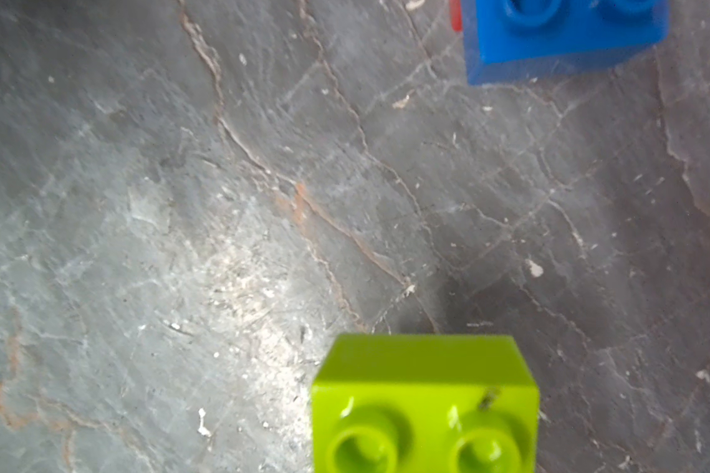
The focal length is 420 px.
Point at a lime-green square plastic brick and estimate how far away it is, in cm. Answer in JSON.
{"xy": [424, 406], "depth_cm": 6.4}
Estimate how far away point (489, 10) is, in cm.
6.8
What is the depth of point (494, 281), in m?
0.115
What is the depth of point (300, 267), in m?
0.114
